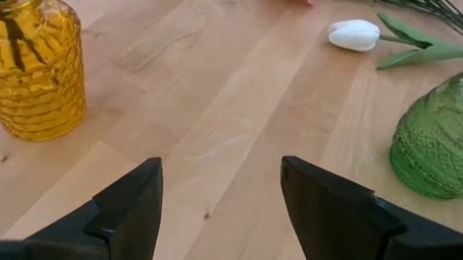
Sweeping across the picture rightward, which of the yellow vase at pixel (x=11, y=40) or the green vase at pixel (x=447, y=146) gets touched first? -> the yellow vase
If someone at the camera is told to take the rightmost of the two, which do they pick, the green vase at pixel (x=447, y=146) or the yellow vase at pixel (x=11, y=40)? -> the green vase
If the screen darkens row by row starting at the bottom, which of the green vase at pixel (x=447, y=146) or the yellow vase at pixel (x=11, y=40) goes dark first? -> the green vase
